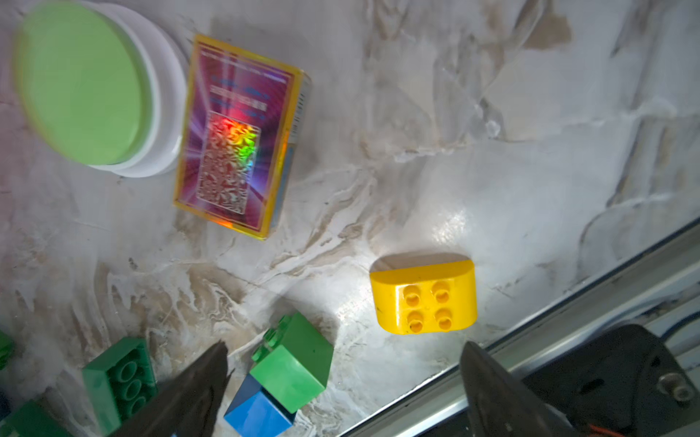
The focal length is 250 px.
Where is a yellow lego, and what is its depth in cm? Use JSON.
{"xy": [424, 298], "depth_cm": 14.0}
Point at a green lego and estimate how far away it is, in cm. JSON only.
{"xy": [290, 369], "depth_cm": 14.7}
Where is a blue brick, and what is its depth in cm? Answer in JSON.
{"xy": [256, 414], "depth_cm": 15.9}
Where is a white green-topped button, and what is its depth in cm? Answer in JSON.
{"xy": [81, 81], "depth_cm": 11.8}
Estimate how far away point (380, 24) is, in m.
0.127
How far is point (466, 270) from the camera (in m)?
0.140
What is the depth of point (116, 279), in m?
0.187
